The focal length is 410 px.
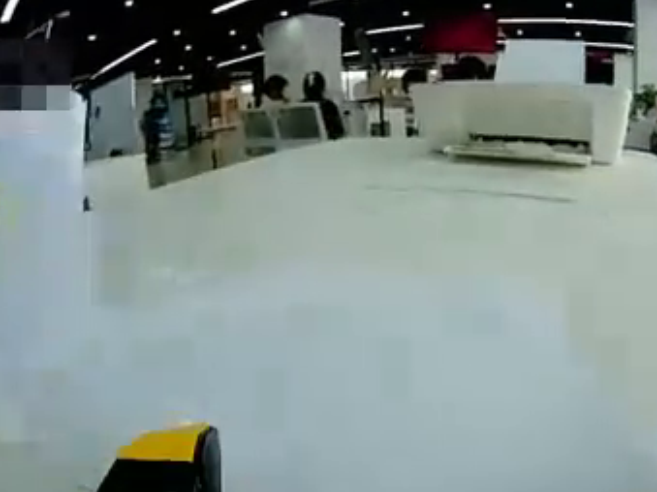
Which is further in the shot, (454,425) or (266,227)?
(266,227)

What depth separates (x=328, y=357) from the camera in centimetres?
18.7

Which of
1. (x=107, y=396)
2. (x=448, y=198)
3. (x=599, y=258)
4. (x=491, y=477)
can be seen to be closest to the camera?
(x=491, y=477)

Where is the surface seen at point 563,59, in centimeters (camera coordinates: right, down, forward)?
(54.1, -47.0, 79.9)

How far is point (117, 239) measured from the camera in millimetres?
456

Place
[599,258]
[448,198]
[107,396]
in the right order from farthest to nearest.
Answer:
[448,198] > [599,258] > [107,396]

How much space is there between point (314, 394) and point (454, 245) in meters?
0.187

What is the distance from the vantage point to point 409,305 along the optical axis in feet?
0.742

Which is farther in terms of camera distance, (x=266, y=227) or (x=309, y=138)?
(x=309, y=138)

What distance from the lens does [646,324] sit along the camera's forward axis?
0.161 metres

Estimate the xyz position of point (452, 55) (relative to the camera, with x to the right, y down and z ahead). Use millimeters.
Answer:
(936, -1581, 2980)

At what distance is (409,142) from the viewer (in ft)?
3.438

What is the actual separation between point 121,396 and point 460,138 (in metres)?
0.755

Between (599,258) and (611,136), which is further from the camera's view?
(611,136)

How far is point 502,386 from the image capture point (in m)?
0.148

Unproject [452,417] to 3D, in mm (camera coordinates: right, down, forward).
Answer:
(43, 65, 138)

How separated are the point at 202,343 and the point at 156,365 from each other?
30 mm

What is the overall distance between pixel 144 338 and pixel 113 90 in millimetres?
3571

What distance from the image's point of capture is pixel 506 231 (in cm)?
32.2

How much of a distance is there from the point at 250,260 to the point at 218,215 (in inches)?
7.36

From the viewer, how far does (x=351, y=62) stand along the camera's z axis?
6.153m

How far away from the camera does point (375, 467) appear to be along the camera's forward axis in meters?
0.122

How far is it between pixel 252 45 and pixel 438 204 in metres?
6.293
